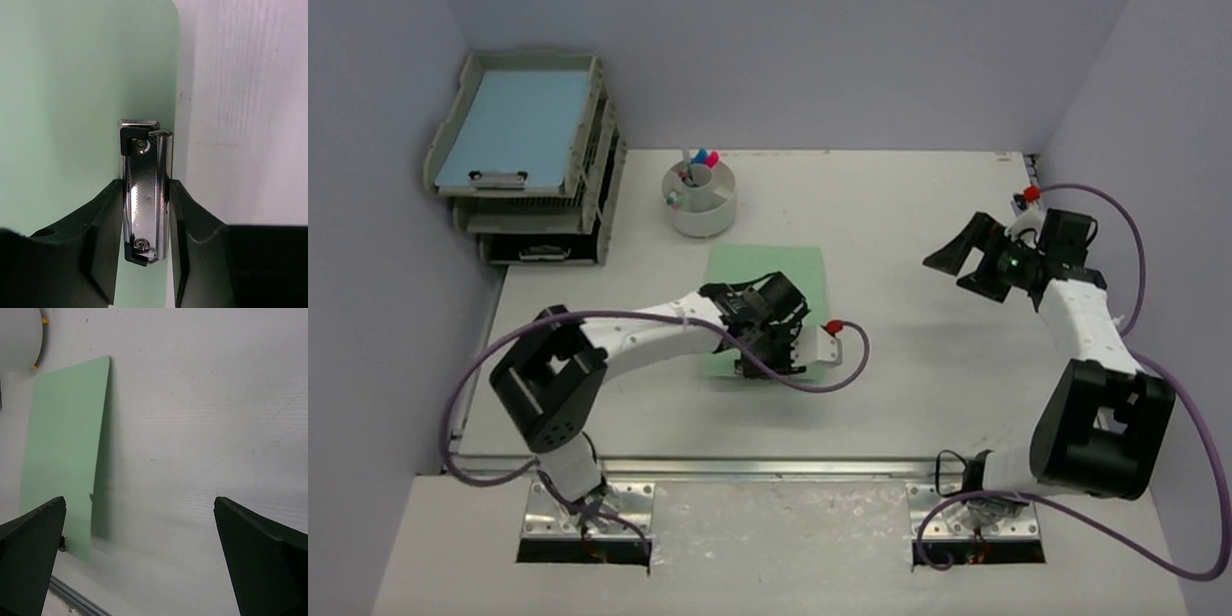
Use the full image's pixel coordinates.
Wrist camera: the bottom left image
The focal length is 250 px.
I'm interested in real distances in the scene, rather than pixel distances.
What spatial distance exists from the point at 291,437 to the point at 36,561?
22.5 centimetres

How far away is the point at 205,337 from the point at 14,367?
0.374 metres

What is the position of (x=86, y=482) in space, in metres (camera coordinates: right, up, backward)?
(-0.095, -0.029, -0.354)

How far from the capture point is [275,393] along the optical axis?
23.8 cm

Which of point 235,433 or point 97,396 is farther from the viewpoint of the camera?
point 97,396

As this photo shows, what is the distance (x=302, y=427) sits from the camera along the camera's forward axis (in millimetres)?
226

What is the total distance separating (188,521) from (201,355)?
0.630 feet

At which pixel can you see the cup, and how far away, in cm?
(7, 340), 41.3 cm

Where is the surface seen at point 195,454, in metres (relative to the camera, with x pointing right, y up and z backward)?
(0.048, 0.009, -0.295)

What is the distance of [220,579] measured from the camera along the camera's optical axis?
28.8 cm

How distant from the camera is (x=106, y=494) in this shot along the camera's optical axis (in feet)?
1.315

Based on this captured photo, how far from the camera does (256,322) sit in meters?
0.242

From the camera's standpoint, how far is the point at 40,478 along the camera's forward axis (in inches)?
17.06

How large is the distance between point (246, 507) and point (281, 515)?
0.033 metres

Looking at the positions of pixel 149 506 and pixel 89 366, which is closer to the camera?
pixel 149 506

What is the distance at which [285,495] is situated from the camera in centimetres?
24.0

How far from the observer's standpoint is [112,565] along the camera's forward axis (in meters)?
0.409

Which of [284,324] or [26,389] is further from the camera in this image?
[26,389]
